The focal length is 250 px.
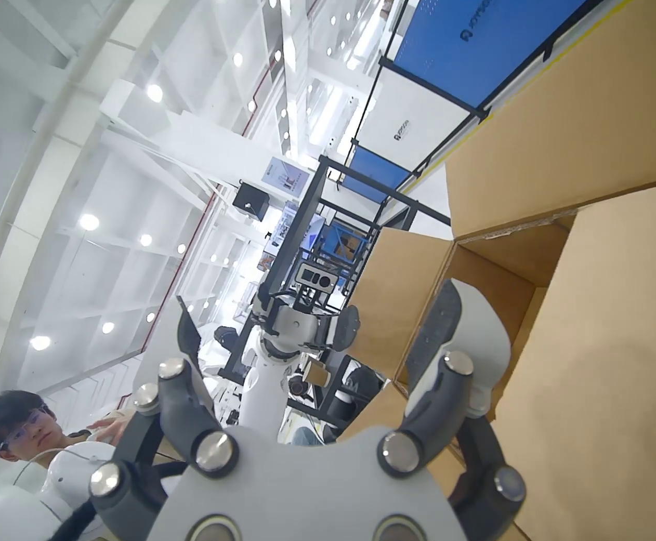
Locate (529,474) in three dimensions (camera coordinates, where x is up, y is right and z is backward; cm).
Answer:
(-12.8, 12.6, -15.1)

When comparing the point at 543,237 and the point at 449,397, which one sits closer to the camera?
the point at 449,397

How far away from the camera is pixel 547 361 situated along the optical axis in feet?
0.567

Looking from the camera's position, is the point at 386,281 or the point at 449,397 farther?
the point at 386,281

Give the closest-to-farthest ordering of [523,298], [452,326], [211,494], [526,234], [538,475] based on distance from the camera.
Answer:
[211,494], [452,326], [538,475], [526,234], [523,298]

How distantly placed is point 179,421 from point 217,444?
0.015 meters

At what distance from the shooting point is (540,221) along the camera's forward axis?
0.235 m

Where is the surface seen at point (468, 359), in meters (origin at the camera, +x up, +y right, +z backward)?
(-0.026, 0.040, -0.073)

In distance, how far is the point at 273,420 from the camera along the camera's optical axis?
0.430 metres

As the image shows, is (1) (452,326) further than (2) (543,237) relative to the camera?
No

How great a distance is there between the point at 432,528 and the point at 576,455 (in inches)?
5.82

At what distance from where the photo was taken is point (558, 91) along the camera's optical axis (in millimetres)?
195

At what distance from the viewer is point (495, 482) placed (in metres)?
0.064

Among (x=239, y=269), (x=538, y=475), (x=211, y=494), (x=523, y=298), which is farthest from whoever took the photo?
(x=239, y=269)

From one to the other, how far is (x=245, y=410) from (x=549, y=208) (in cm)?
49.8

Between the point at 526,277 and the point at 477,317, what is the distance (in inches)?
14.89

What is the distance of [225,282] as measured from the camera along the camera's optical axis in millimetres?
6215

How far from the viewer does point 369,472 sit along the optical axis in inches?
2.36

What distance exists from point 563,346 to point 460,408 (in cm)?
16.0

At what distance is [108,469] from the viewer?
0.059m

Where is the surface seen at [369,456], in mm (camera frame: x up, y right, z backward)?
(-46, 10, -62)

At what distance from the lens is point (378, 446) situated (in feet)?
0.206

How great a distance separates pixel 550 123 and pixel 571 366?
0.196 m
